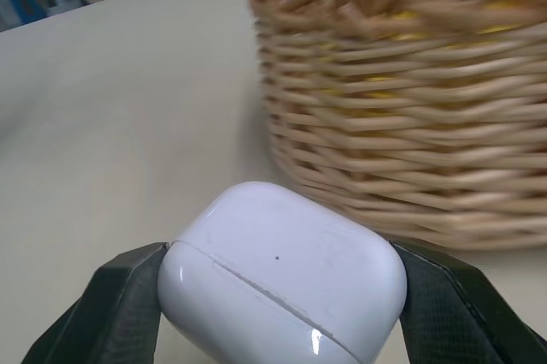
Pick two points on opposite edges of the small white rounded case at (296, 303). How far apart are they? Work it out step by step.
Real size ≈ 4.9 cm
Edges: (174, 243), (382, 346)
Apparent size = √((382 − 174)² + (346 − 243)²) = 232 px
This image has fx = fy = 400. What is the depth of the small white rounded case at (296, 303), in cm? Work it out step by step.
Distance = focal length × real size / apparent size = 400 × 4.9 / 232 = 8.4 cm
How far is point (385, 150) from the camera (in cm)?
14.1
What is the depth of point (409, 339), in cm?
8.4
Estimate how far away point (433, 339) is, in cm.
7.4
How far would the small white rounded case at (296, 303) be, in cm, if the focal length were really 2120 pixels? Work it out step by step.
Distance = focal length × real size / apparent size = 2120 × 4.9 / 232 = 44.8 cm
